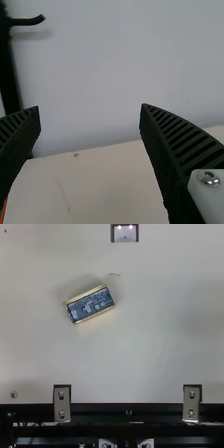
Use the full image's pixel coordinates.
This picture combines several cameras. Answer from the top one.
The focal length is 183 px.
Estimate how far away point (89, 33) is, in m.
0.523
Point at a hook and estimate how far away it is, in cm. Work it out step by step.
Location: (28, 21)
Endpoints: (8, 22), (45, 19)
Apparent span = √((45 - 8)² + (22 - 19)²) = 37 px
True span ≈ 9.1 cm
Distance = focal length × true span / apparent span = 183 × 9.1 / 37 = 45.0 cm
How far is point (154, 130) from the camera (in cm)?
10.3
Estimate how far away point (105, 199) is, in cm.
40.8
